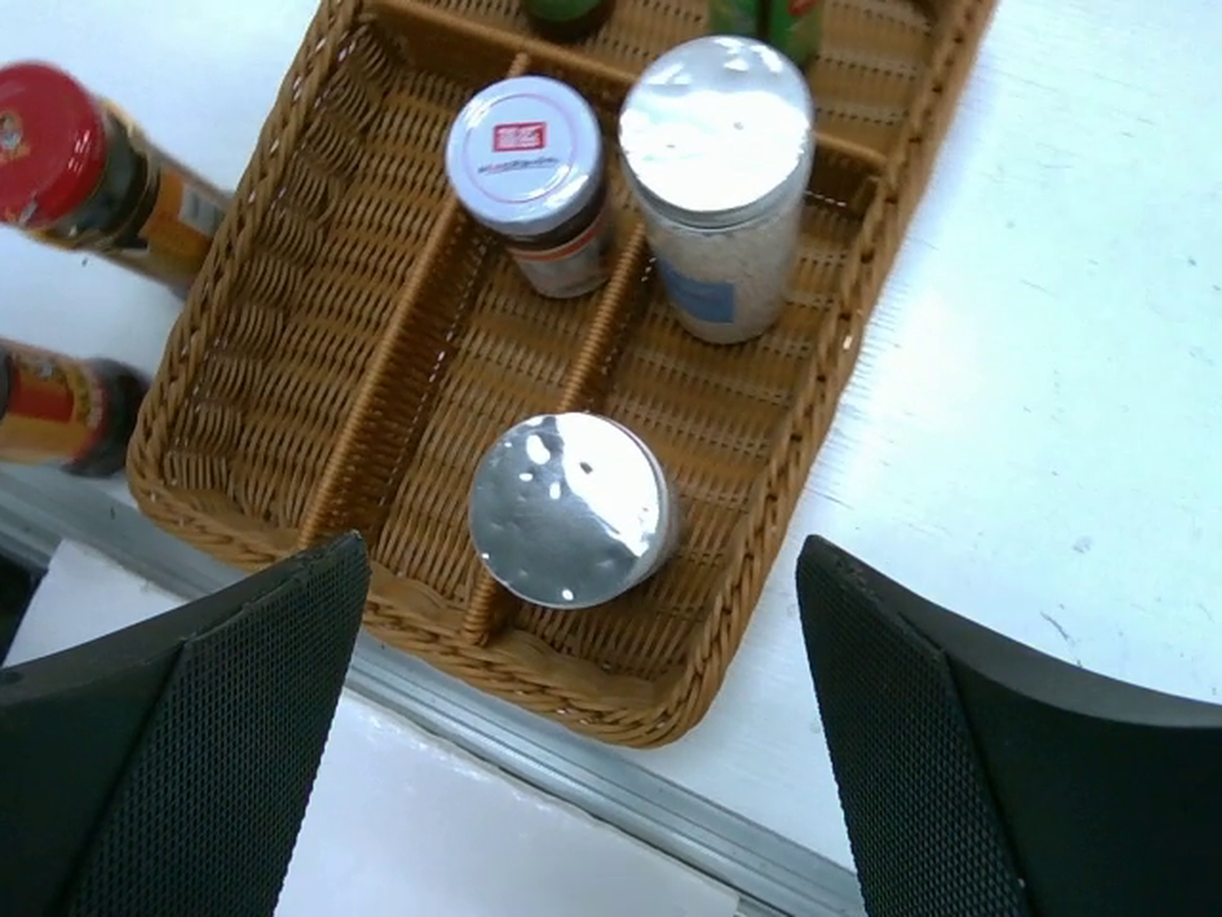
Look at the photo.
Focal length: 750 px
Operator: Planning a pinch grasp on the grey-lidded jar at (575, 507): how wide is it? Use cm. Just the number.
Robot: 5.8
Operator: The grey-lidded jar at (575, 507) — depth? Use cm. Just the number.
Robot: 21.4
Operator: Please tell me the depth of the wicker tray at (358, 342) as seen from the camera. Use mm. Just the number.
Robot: 397
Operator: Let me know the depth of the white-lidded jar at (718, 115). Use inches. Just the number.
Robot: 8.8
